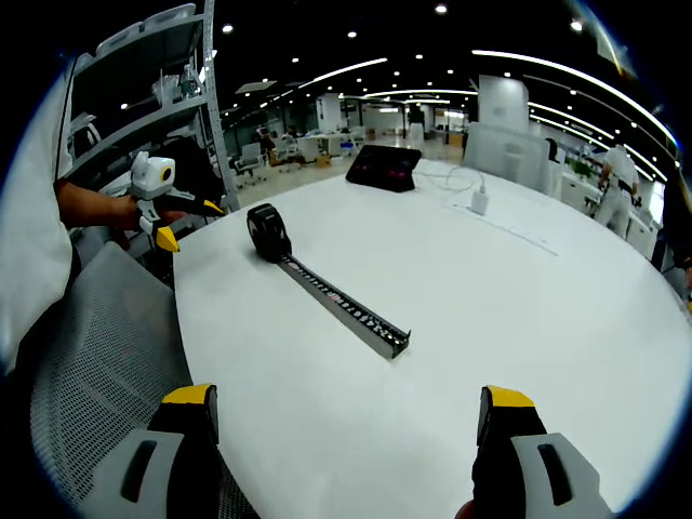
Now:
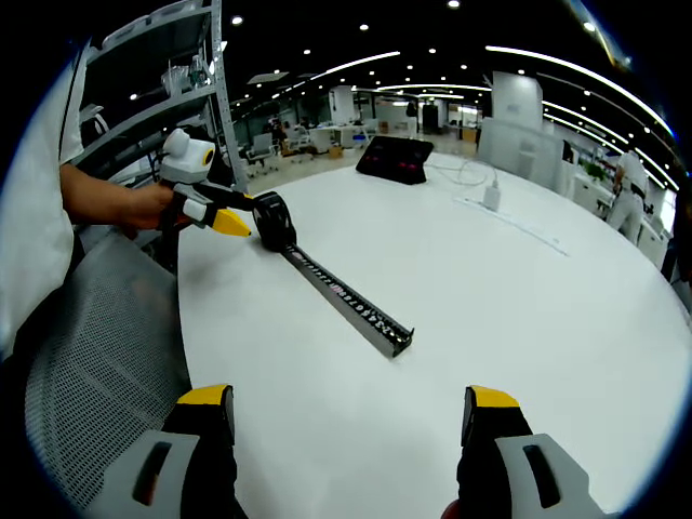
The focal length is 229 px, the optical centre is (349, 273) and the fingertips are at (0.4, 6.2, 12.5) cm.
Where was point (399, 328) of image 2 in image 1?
[396, 331]
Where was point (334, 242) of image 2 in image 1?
[329, 251]
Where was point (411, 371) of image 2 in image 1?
[410, 371]
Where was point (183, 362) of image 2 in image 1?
[186, 376]
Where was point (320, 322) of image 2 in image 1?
[317, 328]
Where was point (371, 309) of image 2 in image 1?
[368, 315]
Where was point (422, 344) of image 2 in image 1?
[419, 345]
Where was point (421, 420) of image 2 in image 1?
[423, 417]
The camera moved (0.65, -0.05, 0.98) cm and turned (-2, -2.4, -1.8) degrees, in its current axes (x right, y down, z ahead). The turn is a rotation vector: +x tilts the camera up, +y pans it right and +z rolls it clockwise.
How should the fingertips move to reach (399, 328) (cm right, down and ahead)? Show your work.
In image 1: (396, 331)
Lens distortion: small
Without the rotation = (396, 331) rotated by (2, 2.4, 1.8) degrees = (404, 325)
Shift in x = 404 - 399 = 5 px, too small to triangulate
Depth by eye ≈ 20.3 cm
Right of the camera ≈ 4.6 cm
Down from the camera ≈ 5.0 cm
Offset = (right, down, depth) - fingertips = (4.6, 5.0, 20.3) - (0.4, 6.2, 12.5) = (4.2, -1.2, 7.8) cm
If I closed now, would that point be between the fingertips? no
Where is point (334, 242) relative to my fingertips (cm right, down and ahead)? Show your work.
In image 1: (329, 251)
Lens distortion: small
Without the rotation = (329, 251) rotated by (2, 2.4, 1.8) degrees = (339, 243)
Shift in x = 339 - 334 = 5 px, too small to triangulate
Depth by eye ≈ 35.2 cm
Right of the camera = (x - centre x) * depth / focal length = (334 - 349) * 35.2 / 229 = -2.3 cm
Down from the camera = (y - centre y) * depth / focal length = (242 - 273) * 35.2 / 229 = -4.8 cm
Offset = (right, down, depth) - fingertips = (-2.3, -4.8, 35.2) - (0.4, 6.2, 12.5) = (-2.7, -11.0, 22.7) cm
If I closed now, would that point be between the fingertips? no
